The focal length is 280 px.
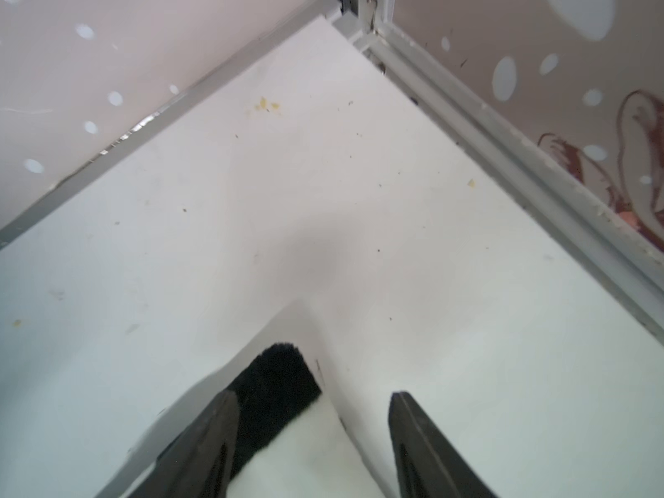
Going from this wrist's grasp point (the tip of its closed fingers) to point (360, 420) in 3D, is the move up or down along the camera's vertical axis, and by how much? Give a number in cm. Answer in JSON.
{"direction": "down", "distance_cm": 2.8}

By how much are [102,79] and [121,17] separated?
0.044 m

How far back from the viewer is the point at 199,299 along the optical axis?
0.163 meters

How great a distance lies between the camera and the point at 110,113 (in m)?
0.212

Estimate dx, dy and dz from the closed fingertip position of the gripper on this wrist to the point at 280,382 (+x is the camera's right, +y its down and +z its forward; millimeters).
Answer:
(-18, 11, 41)

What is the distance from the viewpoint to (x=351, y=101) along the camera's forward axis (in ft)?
0.641

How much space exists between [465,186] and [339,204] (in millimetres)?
75

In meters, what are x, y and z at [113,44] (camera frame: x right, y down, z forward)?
(-0.156, -0.136, 0.185)

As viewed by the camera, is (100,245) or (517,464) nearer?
(517,464)

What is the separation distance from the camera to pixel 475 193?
17.1 centimetres

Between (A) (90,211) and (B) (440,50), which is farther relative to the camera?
(B) (440,50)

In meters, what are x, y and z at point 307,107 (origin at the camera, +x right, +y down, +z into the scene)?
(-0.018, -0.094, 0.196)

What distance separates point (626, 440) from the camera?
135 mm

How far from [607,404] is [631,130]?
0.141 m

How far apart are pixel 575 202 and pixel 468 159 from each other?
9.0cm

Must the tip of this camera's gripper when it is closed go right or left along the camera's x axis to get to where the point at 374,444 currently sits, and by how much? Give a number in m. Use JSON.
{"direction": "right", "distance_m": 0.027}

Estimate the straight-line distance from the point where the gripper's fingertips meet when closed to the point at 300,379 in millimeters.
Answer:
43

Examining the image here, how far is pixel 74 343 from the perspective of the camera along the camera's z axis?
159mm

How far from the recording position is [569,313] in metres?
0.151

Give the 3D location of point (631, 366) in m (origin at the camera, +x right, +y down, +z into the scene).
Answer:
(0.140, 0.051, 0.143)

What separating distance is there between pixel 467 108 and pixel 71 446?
1.093ft

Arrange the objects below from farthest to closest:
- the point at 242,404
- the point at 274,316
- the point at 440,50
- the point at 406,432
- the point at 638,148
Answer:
the point at 440,50 → the point at 638,148 → the point at 274,316 → the point at 242,404 → the point at 406,432

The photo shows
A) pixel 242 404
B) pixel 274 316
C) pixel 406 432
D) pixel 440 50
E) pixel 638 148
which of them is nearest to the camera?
pixel 406 432

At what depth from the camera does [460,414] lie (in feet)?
0.457

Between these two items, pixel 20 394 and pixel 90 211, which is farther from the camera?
pixel 90 211

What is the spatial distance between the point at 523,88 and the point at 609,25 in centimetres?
5.4

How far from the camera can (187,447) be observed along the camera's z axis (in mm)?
66
